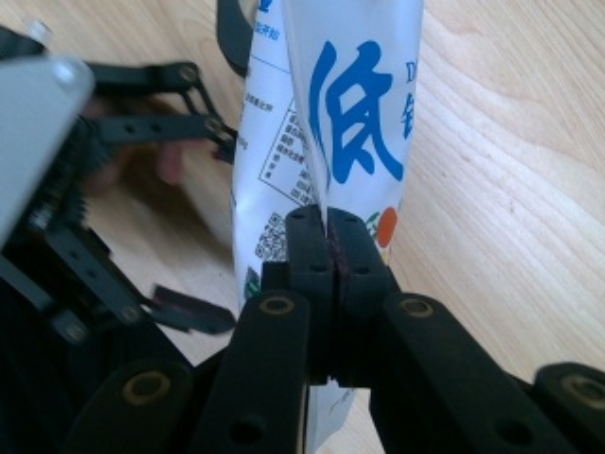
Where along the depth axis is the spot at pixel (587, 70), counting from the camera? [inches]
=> Roughly 9.9 in from the viewpoint.
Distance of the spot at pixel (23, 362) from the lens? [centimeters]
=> Somewhere near 26.6 cm.
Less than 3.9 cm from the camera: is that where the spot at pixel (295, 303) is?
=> no
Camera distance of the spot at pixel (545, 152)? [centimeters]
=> The spot at pixel (545, 152) sits about 25.4 cm away.
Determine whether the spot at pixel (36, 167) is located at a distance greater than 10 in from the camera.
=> no
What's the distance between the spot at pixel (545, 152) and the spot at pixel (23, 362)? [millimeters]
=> Close to 361 mm.
